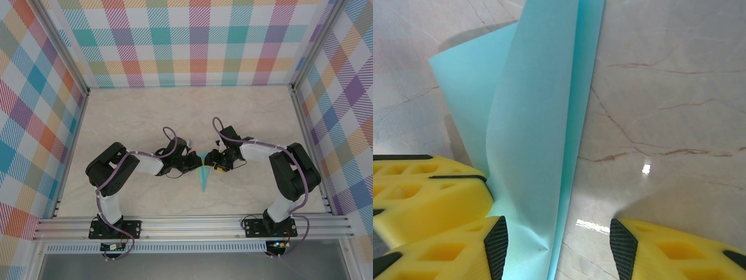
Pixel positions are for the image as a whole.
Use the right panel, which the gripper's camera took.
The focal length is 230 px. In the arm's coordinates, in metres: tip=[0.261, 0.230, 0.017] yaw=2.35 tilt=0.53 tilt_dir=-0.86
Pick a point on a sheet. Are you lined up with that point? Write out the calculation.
Sheet: at (537, 117)
Where the gripper would land: (571, 213)
Offset right in the image ~ -0.012 m
Offset up in the image ~ 0.044 m
Image right, in the arm's axes = (cos(yaw), sin(yaw)) = (cos(2.35), sin(2.35)) = (-0.703, 0.711)
Image up, in the arm's axes = (-sin(yaw), cos(yaw)) = (-0.711, -0.703)
Move = offset right * image right + offset up * image up = -0.012 * (-0.703, 0.711) + 0.044 * (-0.711, -0.703) = (-0.023, -0.039) m
New position = tip + move = (0.261, 0.230) + (-0.023, -0.039) = (0.238, 0.191) m
Length of the move = sqrt((-0.023)**2 + (-0.039)**2) = 0.045 m
Lined up (within 0.02 m)? 0.045 >= 0.02, so no
